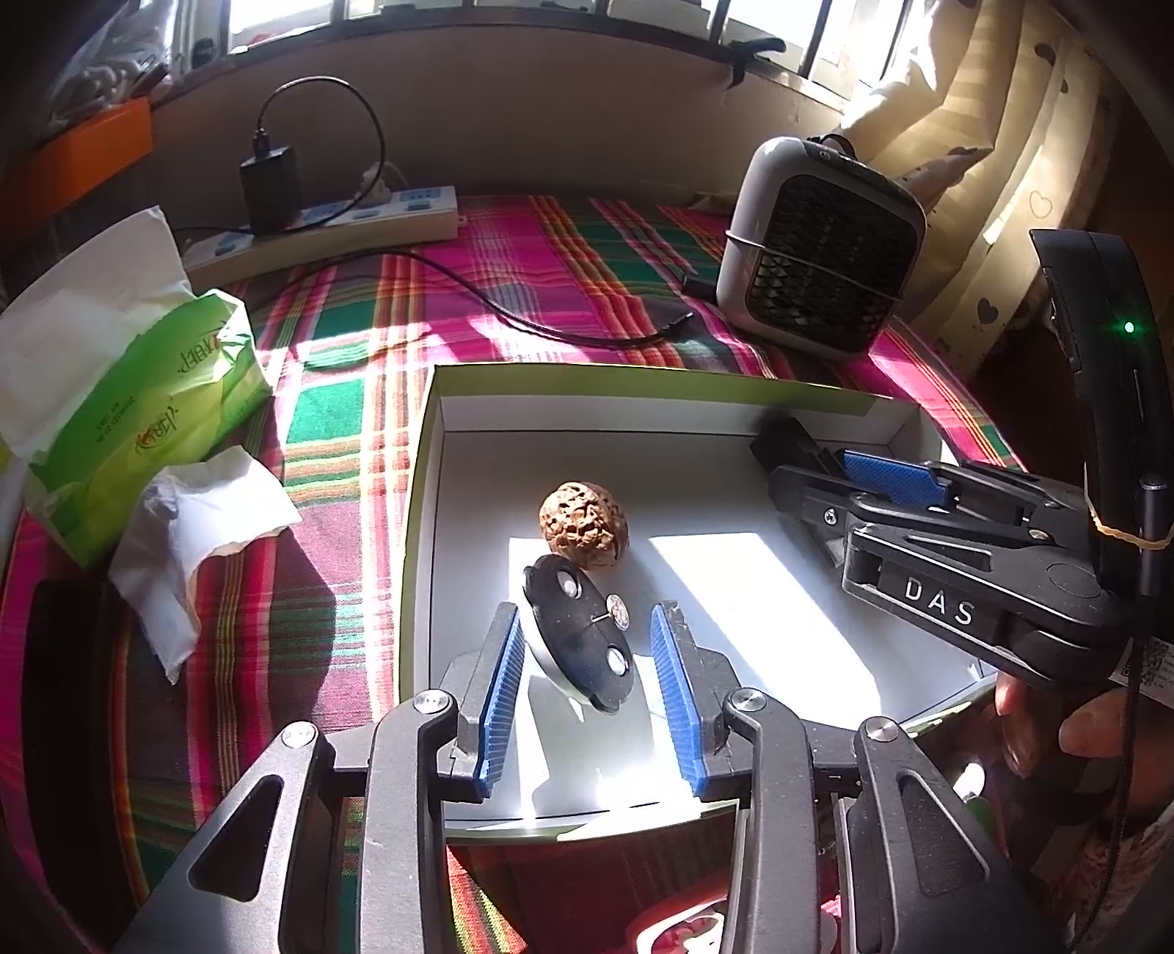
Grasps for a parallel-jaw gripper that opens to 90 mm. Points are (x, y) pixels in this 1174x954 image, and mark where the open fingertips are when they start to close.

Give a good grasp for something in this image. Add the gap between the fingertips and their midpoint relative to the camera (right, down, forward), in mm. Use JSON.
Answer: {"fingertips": [[569, 775], [577, 867]], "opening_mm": 27, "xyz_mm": [-3, 84, 97]}

